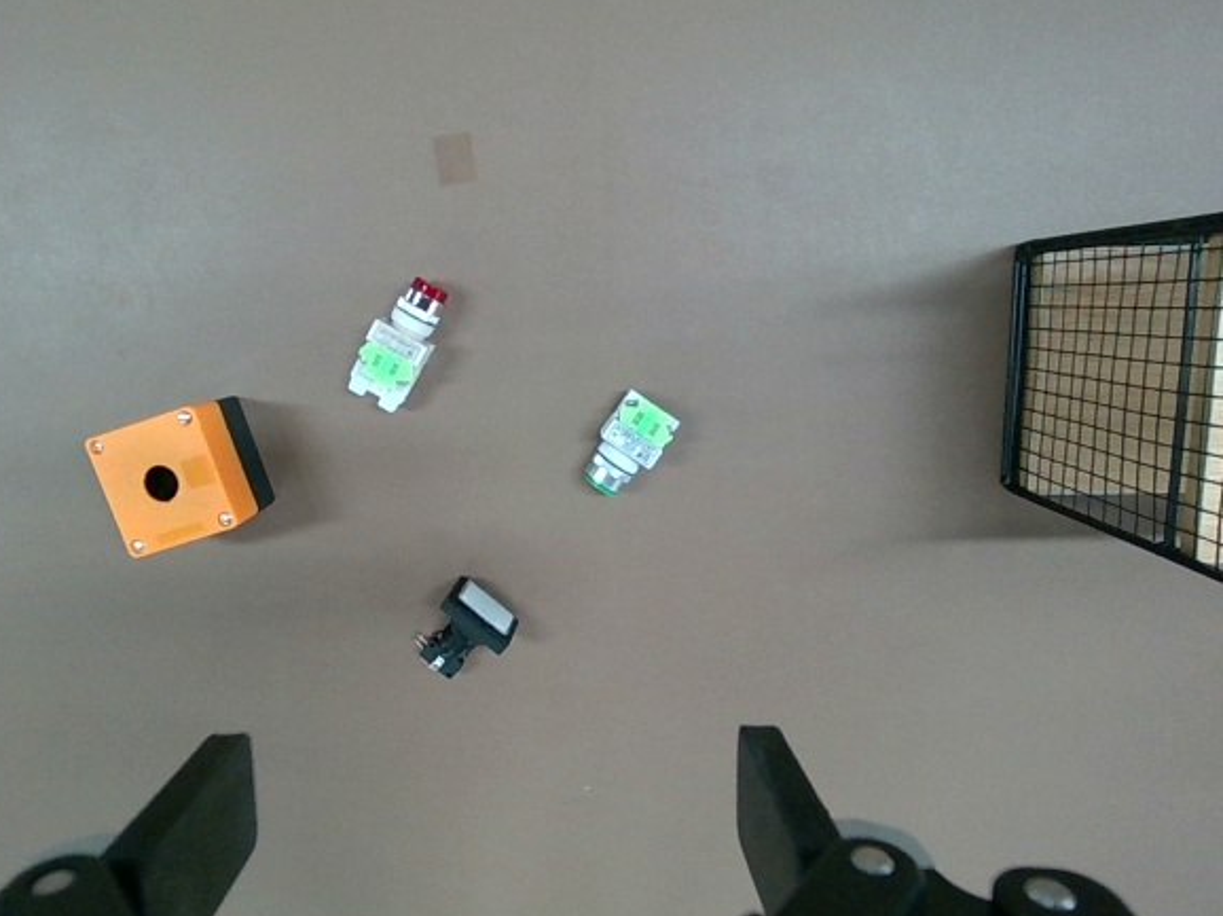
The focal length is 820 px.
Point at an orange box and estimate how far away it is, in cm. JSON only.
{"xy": [180, 472], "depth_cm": 48.2}
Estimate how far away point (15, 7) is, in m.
0.501
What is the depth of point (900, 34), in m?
0.489
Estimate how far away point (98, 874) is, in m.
0.105
